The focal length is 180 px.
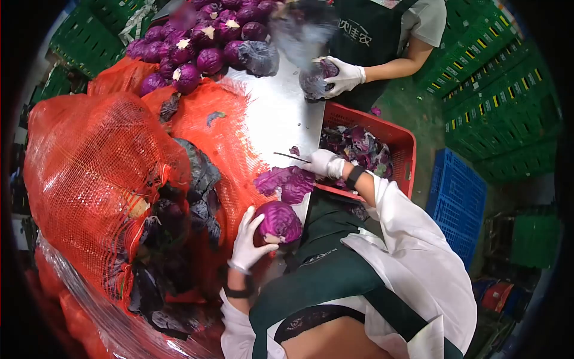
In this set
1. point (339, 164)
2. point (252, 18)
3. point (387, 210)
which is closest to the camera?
point (387, 210)

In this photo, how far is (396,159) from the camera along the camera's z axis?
3.090 ft

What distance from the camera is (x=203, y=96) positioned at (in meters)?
0.597

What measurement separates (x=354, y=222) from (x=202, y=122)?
625mm

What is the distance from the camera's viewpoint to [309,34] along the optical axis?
0.359m

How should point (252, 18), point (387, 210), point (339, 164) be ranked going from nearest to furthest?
point (387, 210) → point (339, 164) → point (252, 18)

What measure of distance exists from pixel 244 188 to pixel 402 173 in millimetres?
815

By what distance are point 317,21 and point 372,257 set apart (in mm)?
532

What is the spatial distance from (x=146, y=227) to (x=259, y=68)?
23.34 inches

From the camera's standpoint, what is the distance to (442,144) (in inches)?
53.00

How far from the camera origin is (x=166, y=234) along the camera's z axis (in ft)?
0.884

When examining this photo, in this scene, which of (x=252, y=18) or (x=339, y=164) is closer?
(x=339, y=164)

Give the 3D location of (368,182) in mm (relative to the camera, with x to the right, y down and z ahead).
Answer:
(171, 12, 374)

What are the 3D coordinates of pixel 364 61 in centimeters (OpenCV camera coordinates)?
(27.5, -42.4, 53.4)

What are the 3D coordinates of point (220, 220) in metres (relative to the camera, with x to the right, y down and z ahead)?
(-0.216, 0.135, 0.539)

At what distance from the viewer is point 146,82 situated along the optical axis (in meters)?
0.491

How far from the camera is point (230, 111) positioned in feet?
1.922

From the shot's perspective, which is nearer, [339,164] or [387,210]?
[387,210]

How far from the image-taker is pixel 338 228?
1.764ft

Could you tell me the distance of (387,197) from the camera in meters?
0.334

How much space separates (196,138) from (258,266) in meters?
0.463

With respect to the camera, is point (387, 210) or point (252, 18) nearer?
point (387, 210)

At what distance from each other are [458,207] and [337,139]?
4.659 ft
